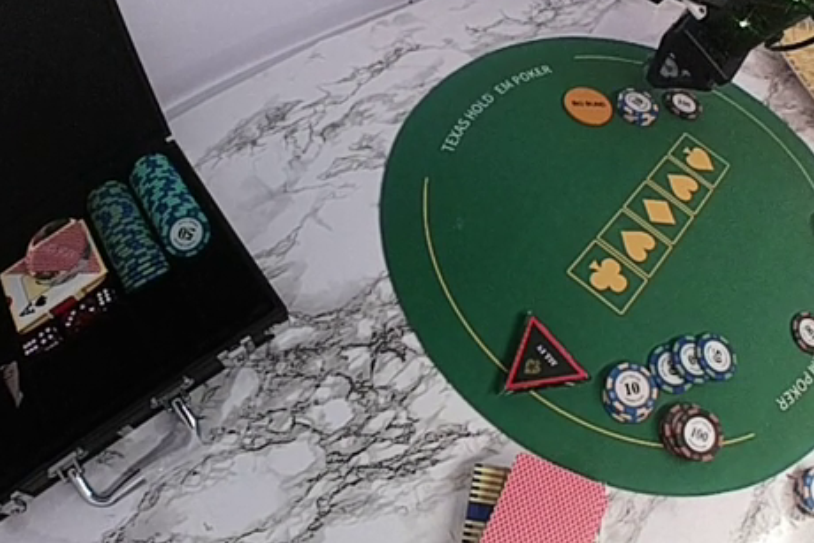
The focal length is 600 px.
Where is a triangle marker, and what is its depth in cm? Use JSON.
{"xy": [545, 365], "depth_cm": 42.2}
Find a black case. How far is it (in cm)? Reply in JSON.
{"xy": [6, 99], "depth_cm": 35.2}
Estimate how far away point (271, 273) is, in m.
0.455
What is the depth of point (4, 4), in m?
0.309
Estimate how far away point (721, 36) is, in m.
0.436
